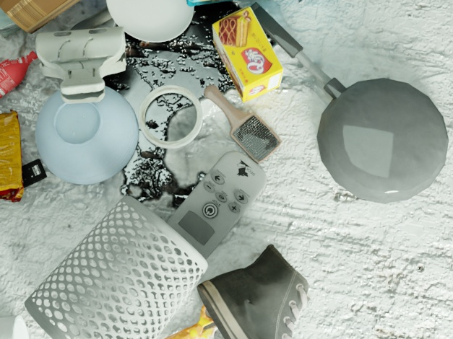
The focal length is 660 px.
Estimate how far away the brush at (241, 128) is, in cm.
94.5
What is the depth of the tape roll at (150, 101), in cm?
95.5
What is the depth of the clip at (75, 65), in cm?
91.7
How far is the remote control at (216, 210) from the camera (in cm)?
91.5
